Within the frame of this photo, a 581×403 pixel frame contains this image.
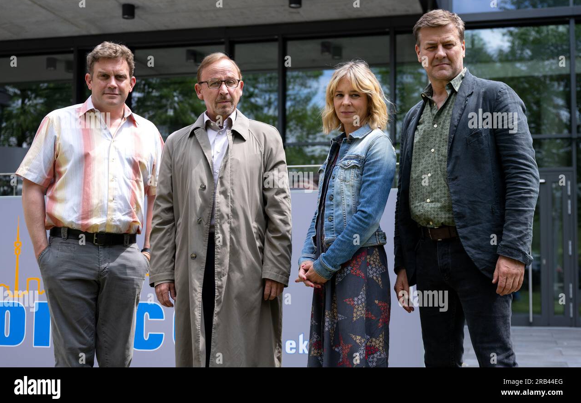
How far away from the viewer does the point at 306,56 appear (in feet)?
29.3

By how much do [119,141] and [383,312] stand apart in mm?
1624

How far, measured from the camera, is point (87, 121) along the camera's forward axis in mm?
3194

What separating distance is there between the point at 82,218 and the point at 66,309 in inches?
17.7

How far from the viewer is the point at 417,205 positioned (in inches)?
108

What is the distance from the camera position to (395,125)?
8.47 metres

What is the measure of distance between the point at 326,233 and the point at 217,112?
0.82 meters

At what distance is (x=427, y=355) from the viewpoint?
272 centimetres

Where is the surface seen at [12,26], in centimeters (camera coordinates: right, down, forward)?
(-413, -260, 907)

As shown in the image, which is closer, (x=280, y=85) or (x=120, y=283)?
(x=120, y=283)

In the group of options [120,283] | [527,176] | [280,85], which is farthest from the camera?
[280,85]

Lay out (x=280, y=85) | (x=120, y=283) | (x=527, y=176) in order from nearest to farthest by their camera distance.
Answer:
(x=527, y=176) → (x=120, y=283) → (x=280, y=85)

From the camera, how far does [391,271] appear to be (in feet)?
13.9

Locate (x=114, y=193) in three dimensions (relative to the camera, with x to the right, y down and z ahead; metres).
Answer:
(-0.90, -0.04, 3.12)

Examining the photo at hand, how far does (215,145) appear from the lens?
301 cm

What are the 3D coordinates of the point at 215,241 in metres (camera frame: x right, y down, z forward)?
(-0.35, 0.19, 2.82)

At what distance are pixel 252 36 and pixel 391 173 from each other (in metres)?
6.68

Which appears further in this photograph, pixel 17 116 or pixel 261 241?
pixel 17 116

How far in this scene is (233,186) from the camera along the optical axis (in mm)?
2884

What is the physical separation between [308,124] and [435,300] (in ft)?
21.2

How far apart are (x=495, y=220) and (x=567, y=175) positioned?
7.26 metres

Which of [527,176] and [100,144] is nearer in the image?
[527,176]

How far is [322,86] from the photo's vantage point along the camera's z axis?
8.88 metres
